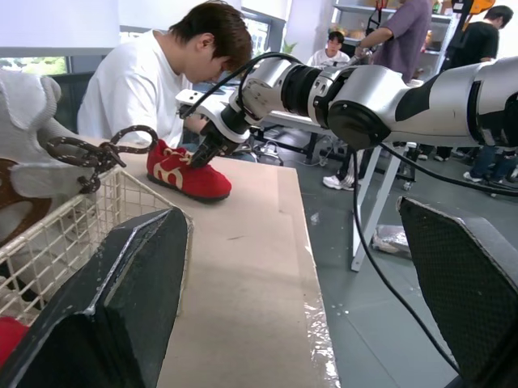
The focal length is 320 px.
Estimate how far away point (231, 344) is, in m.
0.283
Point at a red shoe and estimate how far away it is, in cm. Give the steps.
Pixel: (205, 185)
Edges: (148, 157), (230, 191)
Size in pixels = √((230 − 148)² + (191 − 157)²) = 89 px
Real size ≈ 14.5 cm
Depth = focal length × real size ÷ size in pixels = 320 × 14.5 ÷ 89 = 52.1 cm
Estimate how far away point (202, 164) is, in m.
0.499
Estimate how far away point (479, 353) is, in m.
0.065
